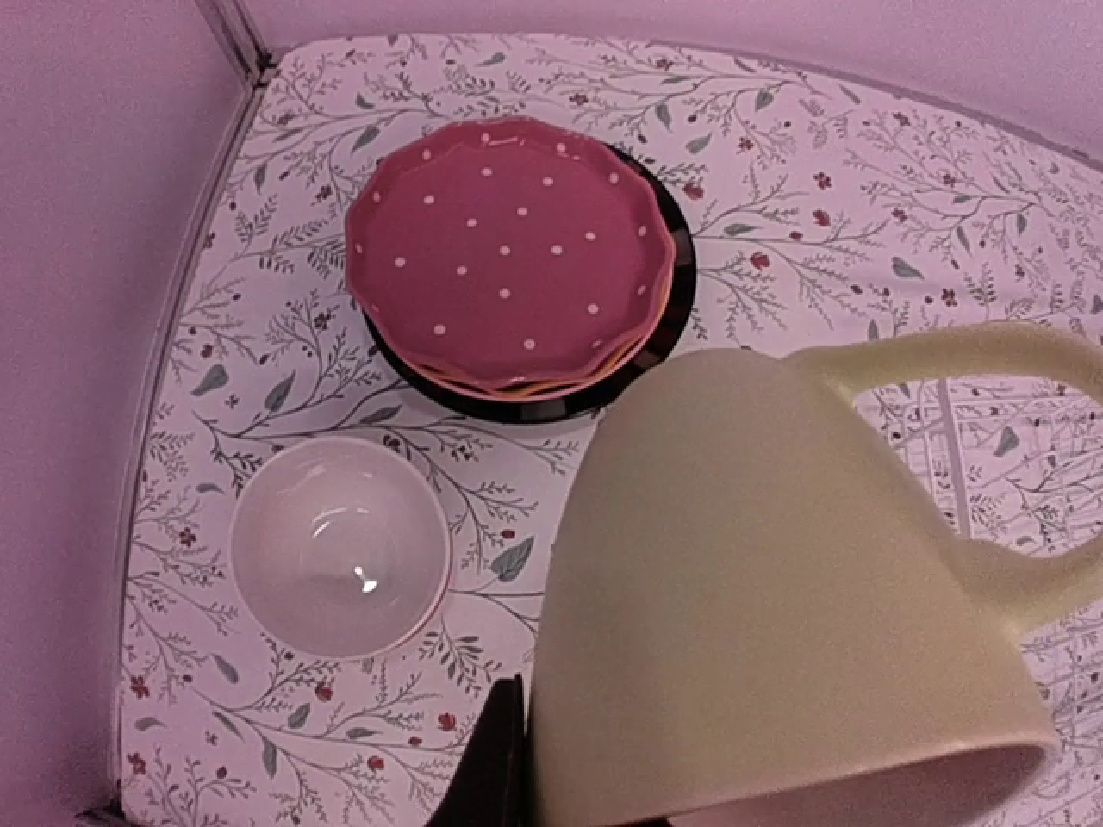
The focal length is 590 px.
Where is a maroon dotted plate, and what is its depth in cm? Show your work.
Location: (510, 250)
Edge pixels: (347, 267), (668, 238)
Size in pixels = √((668 - 347)² + (267 - 238)²) = 322 px
True size ≈ 19.2 cm
Distance from the camera = focal length × true size / size in pixels = 590 × 19.2 / 322 = 35.2 cm
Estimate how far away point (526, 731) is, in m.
0.075
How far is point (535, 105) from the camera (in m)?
0.442
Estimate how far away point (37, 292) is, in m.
0.290
